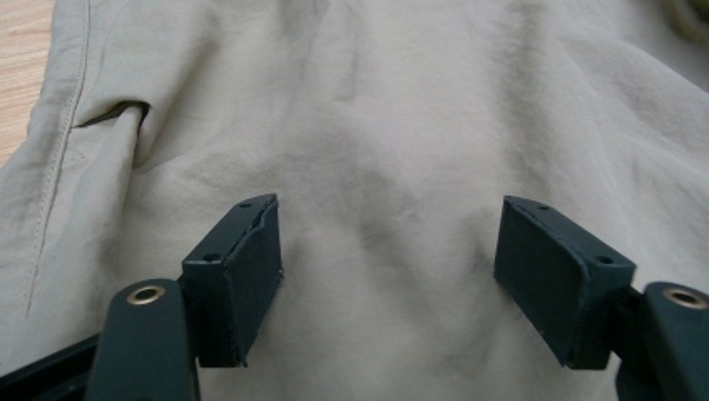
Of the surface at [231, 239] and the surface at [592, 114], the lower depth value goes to the surface at [231, 239].
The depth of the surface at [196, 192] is 4.7 inches.
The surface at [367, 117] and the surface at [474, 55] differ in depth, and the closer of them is the surface at [367, 117].
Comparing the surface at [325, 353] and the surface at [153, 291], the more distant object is the surface at [325, 353].
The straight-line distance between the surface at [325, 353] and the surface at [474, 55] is 5.8 inches.
